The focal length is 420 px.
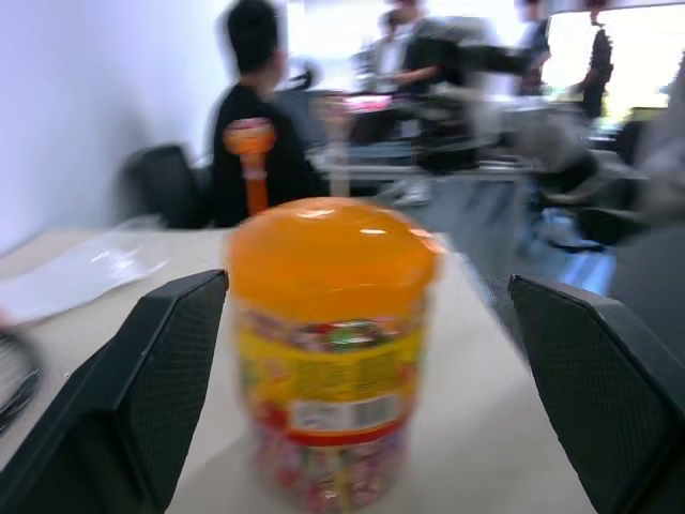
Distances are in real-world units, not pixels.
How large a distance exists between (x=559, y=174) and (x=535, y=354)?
12.98 inches

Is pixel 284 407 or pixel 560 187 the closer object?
pixel 284 407

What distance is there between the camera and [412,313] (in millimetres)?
230

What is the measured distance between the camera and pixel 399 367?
0.240m

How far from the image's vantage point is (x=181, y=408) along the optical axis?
0.238 ft

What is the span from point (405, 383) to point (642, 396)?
19.5 centimetres

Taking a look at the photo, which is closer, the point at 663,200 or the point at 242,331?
the point at 242,331

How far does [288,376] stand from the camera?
9.72 inches

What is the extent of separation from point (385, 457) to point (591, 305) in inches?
9.18

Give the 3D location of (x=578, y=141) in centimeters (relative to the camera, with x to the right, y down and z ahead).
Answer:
(20.3, -10.0, 35.8)

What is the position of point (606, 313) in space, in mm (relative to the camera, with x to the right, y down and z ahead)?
(44, 9, 70)

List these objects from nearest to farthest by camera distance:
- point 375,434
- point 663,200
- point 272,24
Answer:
point 375,434 → point 663,200 → point 272,24

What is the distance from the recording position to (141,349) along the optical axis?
6.3 centimetres

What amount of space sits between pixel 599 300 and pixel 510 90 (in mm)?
311

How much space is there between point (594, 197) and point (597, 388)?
36.1cm

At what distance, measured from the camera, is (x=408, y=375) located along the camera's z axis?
246 millimetres

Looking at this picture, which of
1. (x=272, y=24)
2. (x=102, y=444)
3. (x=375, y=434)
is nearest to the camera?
(x=102, y=444)

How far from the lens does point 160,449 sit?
0.066 metres

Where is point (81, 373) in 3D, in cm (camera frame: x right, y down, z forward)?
(-3.8, 1.7, 6.1)

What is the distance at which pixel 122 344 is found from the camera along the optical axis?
0.064 metres

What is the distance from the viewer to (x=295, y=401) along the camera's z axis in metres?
0.252

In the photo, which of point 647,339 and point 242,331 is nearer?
point 647,339
